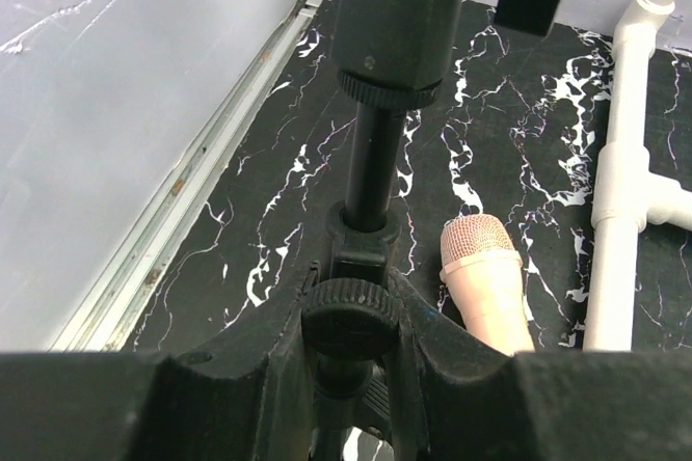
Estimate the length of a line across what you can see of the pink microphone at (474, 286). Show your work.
Actual size ≈ 4.3 cm
Edges: (449, 290), (522, 280)
Size in pixels = √((522 − 449)² + (290 − 280)²) = 74 px
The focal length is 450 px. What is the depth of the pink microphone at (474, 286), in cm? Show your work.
Depth = focal length × actual size / size in pixels = 450 × 4.3 / 74 = 26.1 cm
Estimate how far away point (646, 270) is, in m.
0.31
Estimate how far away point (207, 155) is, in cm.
35.3
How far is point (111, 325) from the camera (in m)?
0.27
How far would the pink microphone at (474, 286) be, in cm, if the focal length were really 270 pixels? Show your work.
Depth = focal length × actual size / size in pixels = 270 × 4.3 / 74 = 15.7 cm
